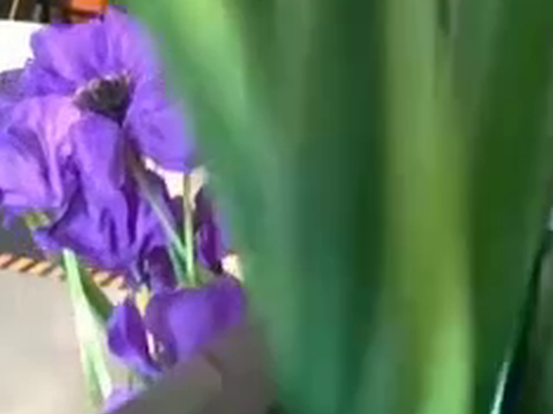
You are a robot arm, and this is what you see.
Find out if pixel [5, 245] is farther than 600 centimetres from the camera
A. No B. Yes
A.

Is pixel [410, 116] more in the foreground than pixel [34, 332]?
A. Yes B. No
A.

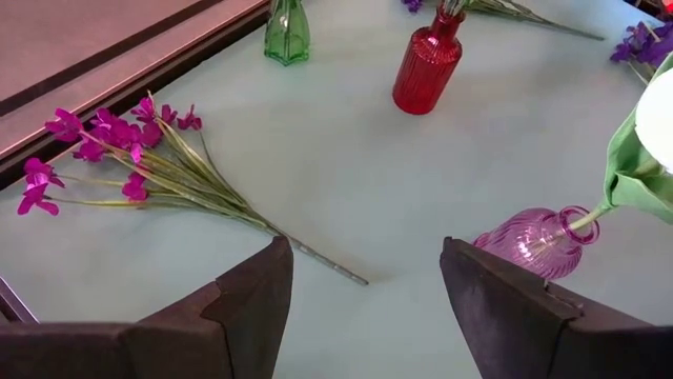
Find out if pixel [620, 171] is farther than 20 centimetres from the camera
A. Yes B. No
B.

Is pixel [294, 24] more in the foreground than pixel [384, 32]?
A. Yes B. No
A.

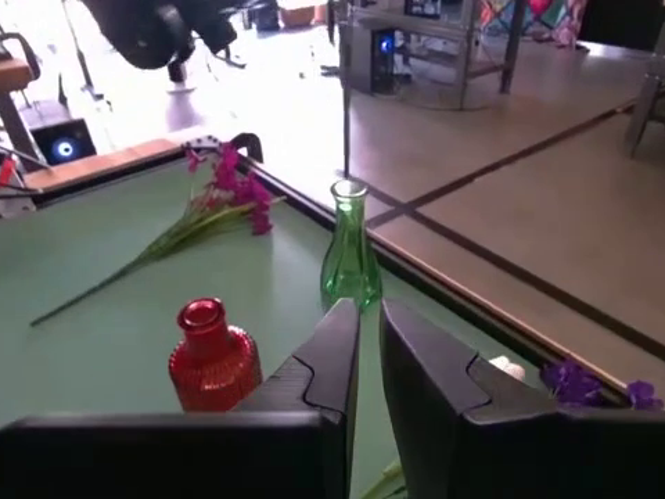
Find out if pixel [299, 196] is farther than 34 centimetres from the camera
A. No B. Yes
B.

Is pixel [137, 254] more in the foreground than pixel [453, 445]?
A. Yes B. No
B.

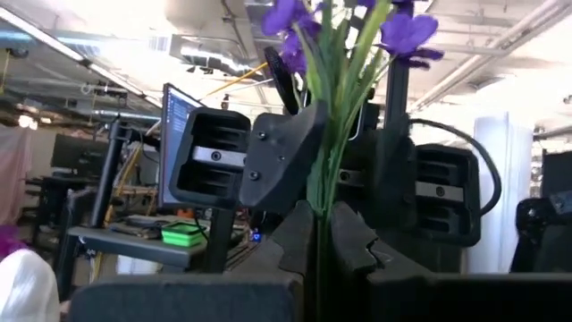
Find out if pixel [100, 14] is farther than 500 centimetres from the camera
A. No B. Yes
A.

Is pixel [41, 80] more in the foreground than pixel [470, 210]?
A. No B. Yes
A.

